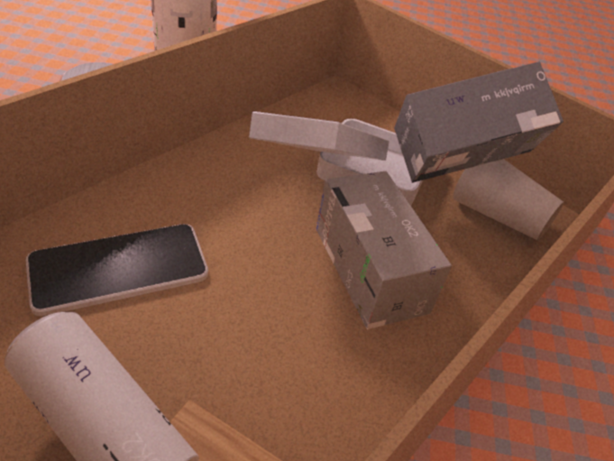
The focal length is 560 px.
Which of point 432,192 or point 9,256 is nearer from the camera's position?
point 9,256

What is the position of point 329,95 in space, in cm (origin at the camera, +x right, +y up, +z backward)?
(3.0, 18.0, -74.9)

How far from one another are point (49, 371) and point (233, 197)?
0.918 feet

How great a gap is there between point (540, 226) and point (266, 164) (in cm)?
29.5

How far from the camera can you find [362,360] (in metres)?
0.463

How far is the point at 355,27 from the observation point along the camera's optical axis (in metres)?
0.728

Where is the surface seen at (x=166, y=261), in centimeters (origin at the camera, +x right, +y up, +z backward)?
(-12.4, -2.7, -50.2)

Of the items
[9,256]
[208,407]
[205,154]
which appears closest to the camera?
[208,407]

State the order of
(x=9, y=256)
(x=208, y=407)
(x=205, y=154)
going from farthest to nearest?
(x=205, y=154) → (x=9, y=256) → (x=208, y=407)

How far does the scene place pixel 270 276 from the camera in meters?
0.515

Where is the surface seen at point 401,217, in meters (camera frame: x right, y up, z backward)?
(0.083, 0.011, -0.493)

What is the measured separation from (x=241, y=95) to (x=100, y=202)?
21.0 cm

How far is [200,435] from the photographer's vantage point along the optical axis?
15.05 inches

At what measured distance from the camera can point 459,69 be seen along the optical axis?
653 mm

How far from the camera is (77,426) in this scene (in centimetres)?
33.2

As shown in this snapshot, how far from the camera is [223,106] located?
0.649 m

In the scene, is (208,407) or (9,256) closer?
(208,407)

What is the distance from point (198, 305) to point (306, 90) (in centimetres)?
37.7

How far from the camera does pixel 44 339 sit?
352mm

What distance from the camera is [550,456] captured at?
1.397 ft

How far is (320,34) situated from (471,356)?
50.2 cm

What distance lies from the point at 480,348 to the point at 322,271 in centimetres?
20.8

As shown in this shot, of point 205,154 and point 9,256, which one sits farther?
point 205,154
